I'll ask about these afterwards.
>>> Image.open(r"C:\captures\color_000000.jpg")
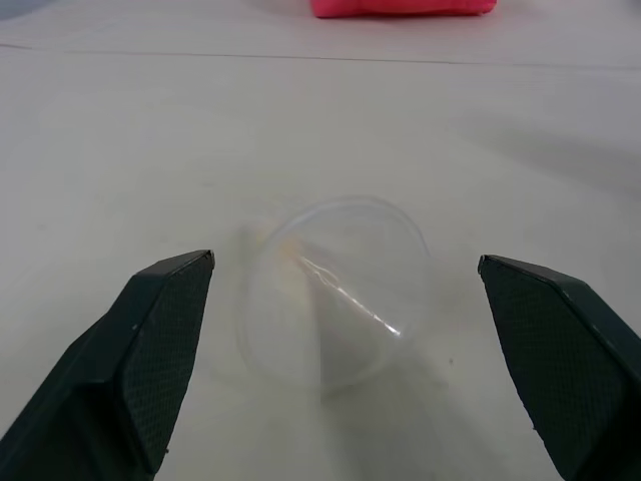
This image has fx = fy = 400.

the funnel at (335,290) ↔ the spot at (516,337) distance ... 96mm
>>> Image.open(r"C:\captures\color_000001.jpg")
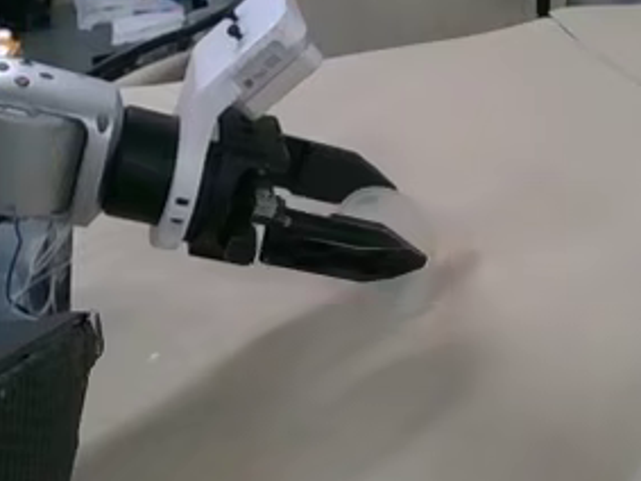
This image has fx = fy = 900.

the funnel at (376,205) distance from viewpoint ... 456mm
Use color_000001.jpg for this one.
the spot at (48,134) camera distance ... 350mm
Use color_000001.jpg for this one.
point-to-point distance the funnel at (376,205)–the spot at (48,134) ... 172mm
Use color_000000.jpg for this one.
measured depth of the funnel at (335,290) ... 174mm
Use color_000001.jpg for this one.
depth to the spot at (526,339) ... 401mm
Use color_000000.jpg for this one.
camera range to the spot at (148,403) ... 64mm
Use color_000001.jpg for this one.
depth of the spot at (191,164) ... 368mm
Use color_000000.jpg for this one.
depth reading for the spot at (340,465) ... 118mm
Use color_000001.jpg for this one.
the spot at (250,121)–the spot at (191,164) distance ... 32mm
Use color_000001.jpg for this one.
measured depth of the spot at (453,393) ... 374mm
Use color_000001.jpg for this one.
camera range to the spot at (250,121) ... 378mm
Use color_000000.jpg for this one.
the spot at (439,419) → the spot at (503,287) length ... 59mm
